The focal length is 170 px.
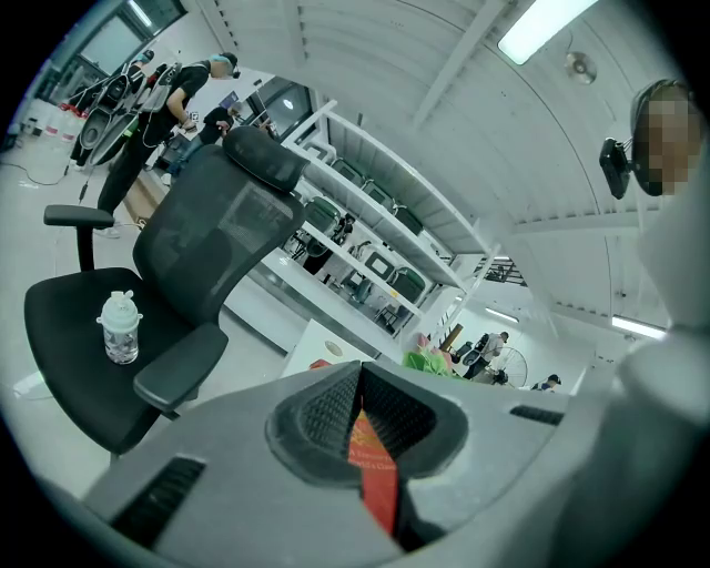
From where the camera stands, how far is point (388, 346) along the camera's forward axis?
1446 mm

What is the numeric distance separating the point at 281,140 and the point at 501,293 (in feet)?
25.995

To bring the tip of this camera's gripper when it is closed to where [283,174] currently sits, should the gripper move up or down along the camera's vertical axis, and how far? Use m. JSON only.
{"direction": "up", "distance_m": 0.385}

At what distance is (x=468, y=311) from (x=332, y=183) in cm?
573.9

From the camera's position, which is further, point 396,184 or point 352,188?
point 396,184

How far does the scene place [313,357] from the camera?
32.7cm

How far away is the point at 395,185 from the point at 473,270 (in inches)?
49.91

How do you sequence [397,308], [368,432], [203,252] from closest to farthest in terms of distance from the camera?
[368,432], [203,252], [397,308]

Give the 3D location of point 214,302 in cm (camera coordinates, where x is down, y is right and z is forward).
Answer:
(6.3, -41.1, 39.5)

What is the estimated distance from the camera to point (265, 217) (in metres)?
0.454

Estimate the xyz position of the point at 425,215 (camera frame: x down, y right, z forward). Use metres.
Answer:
(-0.647, 0.675, 1.545)

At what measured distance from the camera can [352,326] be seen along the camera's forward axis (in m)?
1.273

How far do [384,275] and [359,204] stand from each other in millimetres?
593

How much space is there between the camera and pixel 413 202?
4.836 ft

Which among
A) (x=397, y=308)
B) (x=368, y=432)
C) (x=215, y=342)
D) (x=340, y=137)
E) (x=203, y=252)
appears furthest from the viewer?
(x=397, y=308)

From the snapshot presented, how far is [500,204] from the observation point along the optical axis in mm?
1697

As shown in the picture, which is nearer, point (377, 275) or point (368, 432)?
point (368, 432)

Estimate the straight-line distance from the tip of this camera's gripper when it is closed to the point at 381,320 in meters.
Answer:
4.312

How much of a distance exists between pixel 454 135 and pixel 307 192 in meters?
1.741

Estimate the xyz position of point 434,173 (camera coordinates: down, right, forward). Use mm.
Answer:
(-1418, 1014, 1886)

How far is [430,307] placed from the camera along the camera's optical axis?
1.699 metres

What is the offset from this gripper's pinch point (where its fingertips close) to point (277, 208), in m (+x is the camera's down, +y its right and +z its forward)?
(-0.279, -0.255, 0.358)

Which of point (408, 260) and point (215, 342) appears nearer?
point (215, 342)

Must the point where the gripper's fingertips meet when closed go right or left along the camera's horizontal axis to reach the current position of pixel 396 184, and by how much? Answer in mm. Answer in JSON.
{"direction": "right", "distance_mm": 347}

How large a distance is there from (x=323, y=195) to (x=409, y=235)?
39.65 inches

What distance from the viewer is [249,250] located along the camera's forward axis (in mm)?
435

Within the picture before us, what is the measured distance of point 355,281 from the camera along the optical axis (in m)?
5.125
